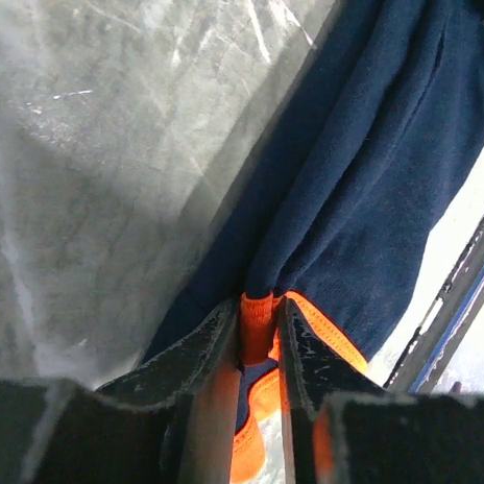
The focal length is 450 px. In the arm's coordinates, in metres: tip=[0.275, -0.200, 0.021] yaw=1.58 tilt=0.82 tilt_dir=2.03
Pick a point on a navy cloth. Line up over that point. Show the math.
Navy cloth: pixel (368, 155)
Going straight down, the gripper lands at: (235, 287)
Gap right in the image ≈ 0.043 m
Gap up in the image ≈ 0.042 m
Image right, in the arm's axes = (cos(yaw), sin(yaw)) = (cos(1.58), sin(1.58)) = (-0.009, 1.000)
Image up, in the arm's axes = (-sin(yaw), cos(yaw)) = (-1.000, -0.009)
Move = gap right × image right + gap up × image up = 0.043 × (-0.009, 1.000) + 0.042 × (-1.000, -0.009) = (-0.042, 0.043) m
Target = tip + move = (0.275, -0.200) + (-0.042, 0.043) = (0.233, -0.157) m
Distance to move = √((-0.042)² + 0.043²) = 0.060 m
Already lined up (within 0.02 m)? 0.060 ≥ 0.02, so no
